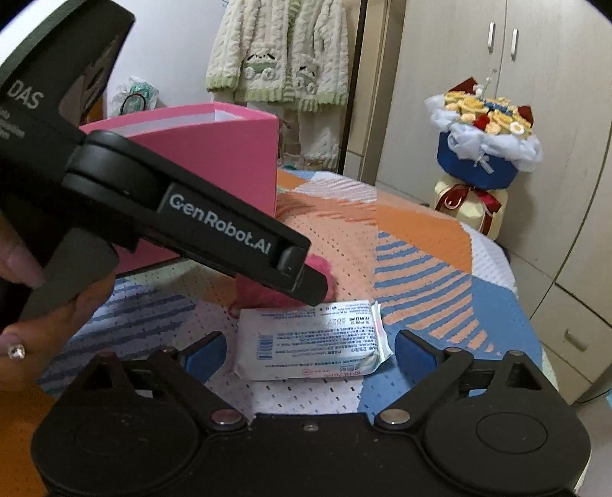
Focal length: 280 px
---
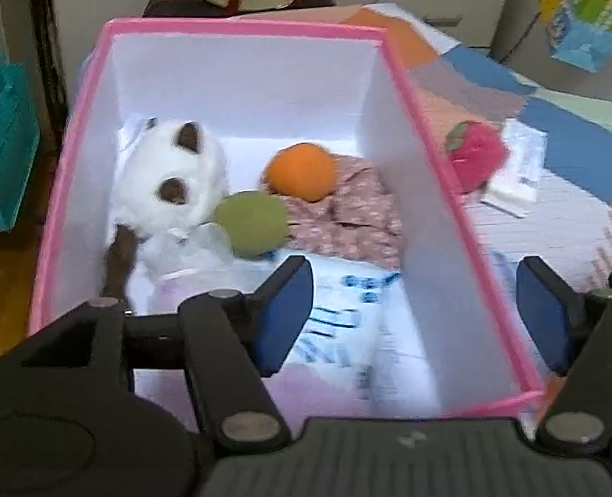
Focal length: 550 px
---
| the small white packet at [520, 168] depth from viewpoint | 0.432 m |
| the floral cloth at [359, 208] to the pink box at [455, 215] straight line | 0.091 m |
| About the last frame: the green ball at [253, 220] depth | 0.341 m |
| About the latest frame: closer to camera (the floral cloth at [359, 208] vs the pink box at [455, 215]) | the pink box |
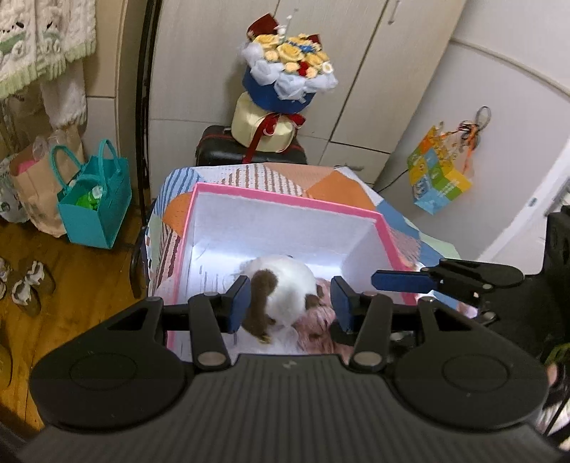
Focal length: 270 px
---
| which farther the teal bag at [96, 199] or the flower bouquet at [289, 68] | the teal bag |
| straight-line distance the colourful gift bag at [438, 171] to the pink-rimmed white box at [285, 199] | 0.706 m |
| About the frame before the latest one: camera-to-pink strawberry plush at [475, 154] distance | 0.416 m |
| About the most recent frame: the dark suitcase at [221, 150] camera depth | 0.748 m |
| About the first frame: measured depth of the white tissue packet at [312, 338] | 0.149 m |
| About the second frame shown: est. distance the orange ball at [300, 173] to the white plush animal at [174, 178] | 0.084 m |
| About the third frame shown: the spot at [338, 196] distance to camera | 0.488 m |
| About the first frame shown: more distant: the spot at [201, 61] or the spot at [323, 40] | the spot at [201, 61] |
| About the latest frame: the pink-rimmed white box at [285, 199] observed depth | 0.261 m |
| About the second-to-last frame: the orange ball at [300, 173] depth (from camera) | 0.360 m |
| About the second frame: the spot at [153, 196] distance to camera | 0.325 m |
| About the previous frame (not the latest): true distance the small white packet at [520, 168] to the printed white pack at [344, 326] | 0.222 m |
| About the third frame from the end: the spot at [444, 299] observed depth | 0.233 m |
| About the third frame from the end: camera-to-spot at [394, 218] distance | 0.323 m |
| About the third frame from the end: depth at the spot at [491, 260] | 0.295 m |
